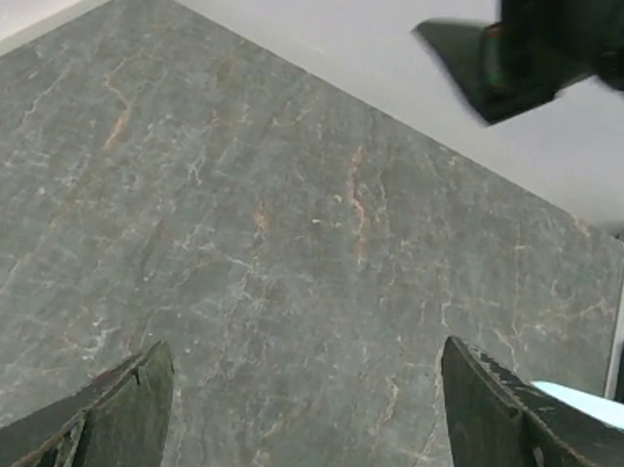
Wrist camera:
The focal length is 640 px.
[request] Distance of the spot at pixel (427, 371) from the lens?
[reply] 55.8 cm.
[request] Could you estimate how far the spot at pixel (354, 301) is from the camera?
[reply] 59.0 cm.
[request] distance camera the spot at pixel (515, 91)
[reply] 33.7 cm.
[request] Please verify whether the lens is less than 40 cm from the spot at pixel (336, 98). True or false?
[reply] False.
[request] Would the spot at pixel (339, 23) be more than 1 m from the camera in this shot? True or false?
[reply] False.
